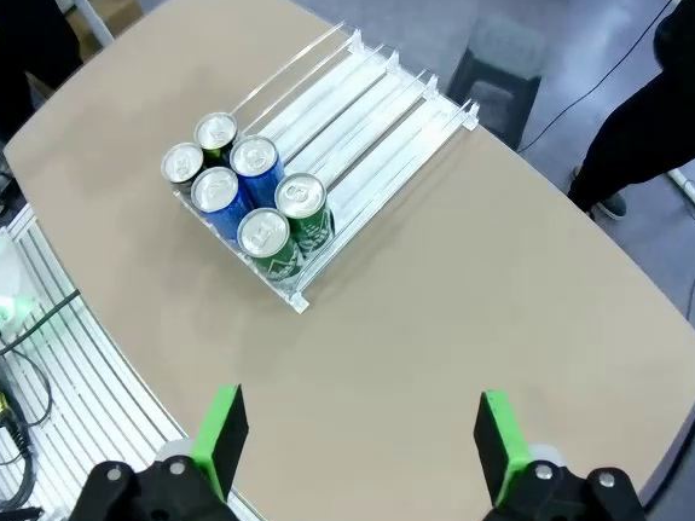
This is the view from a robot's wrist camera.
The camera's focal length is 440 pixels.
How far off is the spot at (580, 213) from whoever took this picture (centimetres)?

~56.5cm

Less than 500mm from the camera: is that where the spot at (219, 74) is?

No

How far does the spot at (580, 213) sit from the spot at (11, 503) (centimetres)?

~114.5cm

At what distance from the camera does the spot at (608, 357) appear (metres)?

~0.503m

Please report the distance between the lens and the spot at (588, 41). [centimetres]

~177.8cm

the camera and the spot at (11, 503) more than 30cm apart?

Yes

